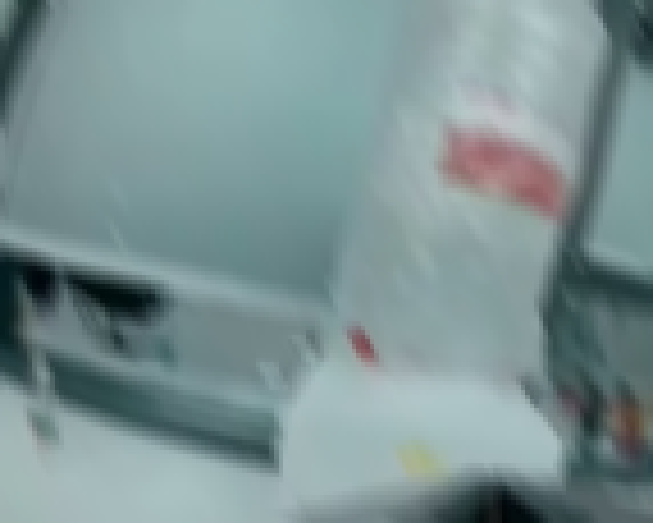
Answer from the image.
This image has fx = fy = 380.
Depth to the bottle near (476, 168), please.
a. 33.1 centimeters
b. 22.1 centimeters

a. 33.1 centimeters

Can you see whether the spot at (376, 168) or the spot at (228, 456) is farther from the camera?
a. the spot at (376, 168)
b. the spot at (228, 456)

b. the spot at (228, 456)

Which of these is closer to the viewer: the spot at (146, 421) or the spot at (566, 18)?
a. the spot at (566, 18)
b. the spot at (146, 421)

a. the spot at (566, 18)

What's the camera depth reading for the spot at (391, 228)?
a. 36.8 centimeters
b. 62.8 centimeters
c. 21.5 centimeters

a. 36.8 centimeters

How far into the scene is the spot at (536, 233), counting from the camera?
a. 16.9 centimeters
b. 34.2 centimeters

b. 34.2 centimeters

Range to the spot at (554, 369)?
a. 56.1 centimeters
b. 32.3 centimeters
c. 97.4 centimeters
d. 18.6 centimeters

c. 97.4 centimeters

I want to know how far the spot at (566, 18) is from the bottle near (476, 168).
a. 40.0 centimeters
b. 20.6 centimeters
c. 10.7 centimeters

b. 20.6 centimeters

